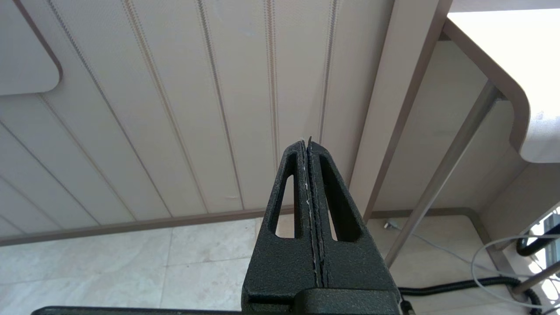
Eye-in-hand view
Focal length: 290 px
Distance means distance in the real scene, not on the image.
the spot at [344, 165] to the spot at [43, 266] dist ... 999 millimeters
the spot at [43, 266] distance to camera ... 915 millimeters
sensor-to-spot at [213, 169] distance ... 803 millimeters
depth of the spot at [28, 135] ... 659 millimeters
